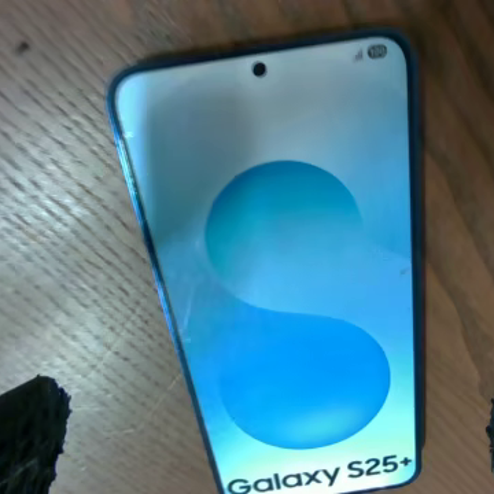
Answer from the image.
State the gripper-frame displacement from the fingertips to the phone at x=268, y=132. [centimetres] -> 0.3 to the left / 4.8 up / 4.9 forward
